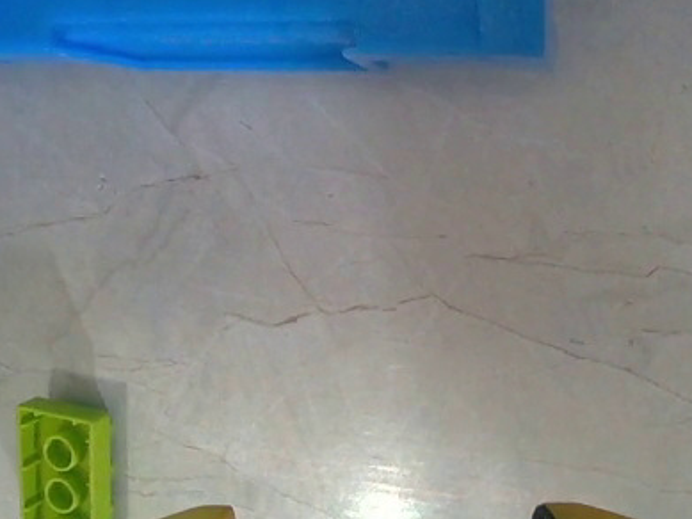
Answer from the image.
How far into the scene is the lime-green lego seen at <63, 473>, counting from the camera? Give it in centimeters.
Somewhere near 25 cm.
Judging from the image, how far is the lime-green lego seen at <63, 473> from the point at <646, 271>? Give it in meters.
~0.21 m
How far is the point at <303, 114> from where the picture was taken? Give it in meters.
0.21 m, roughly.
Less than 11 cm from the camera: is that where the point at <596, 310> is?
Nope
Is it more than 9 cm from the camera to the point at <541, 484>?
Yep
